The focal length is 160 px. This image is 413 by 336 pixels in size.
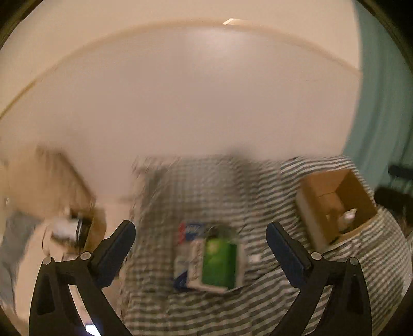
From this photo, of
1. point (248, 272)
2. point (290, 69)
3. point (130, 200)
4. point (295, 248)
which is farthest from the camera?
point (130, 200)

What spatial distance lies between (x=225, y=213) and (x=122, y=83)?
1.464 feet

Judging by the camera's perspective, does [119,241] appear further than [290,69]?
No

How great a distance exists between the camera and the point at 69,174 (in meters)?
0.438

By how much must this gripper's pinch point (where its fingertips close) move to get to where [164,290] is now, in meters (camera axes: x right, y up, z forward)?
(-0.070, -0.190, 0.119)

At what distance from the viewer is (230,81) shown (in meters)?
0.367

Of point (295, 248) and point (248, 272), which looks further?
point (248, 272)

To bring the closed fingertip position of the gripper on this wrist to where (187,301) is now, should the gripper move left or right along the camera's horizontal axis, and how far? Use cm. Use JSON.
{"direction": "left", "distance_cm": 2.2}

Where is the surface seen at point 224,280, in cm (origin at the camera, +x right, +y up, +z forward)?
(3.7, -16.0, 20.7)

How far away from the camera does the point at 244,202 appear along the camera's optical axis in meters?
0.409

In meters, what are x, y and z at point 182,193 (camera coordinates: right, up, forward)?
(-0.045, -0.042, 0.394)

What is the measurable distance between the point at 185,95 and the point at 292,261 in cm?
42.7

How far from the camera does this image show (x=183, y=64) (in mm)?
334

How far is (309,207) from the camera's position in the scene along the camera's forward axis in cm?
31.7

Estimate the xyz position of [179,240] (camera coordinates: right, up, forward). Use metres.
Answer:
(-0.050, -0.147, 0.347)

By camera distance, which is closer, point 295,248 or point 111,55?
point 295,248

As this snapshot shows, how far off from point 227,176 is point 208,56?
0.330m

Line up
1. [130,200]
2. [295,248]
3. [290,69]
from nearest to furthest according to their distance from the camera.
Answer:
1. [295,248]
2. [290,69]
3. [130,200]

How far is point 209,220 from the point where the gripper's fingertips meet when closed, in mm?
253

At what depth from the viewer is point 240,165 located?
47.3cm

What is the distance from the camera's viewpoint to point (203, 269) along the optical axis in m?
0.229

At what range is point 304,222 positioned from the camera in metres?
0.332

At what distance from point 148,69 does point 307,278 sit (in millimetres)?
471

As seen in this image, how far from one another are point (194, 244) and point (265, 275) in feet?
0.515

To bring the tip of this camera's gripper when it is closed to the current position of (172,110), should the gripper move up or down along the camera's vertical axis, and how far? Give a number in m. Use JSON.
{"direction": "up", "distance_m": 0.217}

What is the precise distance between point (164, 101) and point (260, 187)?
365 millimetres

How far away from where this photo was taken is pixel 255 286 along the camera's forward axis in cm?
23.6
